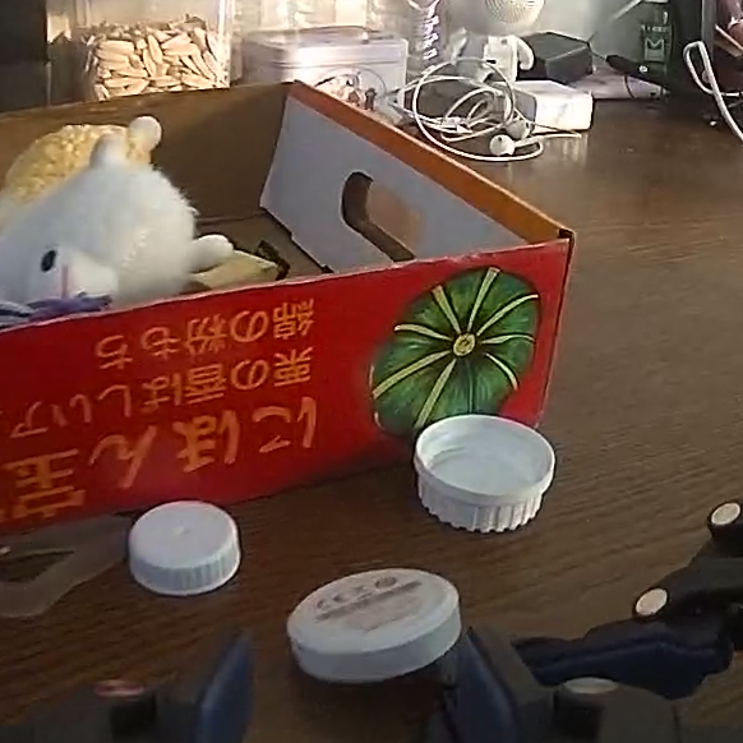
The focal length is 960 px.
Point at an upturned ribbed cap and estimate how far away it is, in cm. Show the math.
Location: (481, 474)
Opposite edges: (415, 474), (554, 474)
Size in pixels = 554 - 415 = 139 px
True size ≈ 4.1 cm
Distance from the camera = focal length * true size / size in pixels = 960 * 4.1 / 139 = 28.3 cm
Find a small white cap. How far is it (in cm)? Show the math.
Location: (181, 547)
Opposite edges: (128, 552), (241, 547)
Size in pixels = sqrt((241 - 128)^2 + (552 - 547)^2) = 113 px
True size ≈ 3.0 cm
Distance from the camera = focal length * true size / size in pixels = 960 * 3.0 / 113 = 25.5 cm
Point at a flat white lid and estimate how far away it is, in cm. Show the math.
Location: (373, 623)
Opposite edges: (289, 648), (460, 605)
Size in pixels = sqrt((460 - 289)^2 + (648 - 605)^2) = 176 px
True size ≈ 4.1 cm
Distance from the camera = focal length * true size / size in pixels = 960 * 4.1 / 176 = 22.4 cm
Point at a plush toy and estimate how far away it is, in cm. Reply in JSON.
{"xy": [90, 225], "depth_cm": 25.9}
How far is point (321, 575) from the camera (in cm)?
25.5
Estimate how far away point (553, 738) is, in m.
0.098
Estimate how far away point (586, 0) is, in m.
0.807
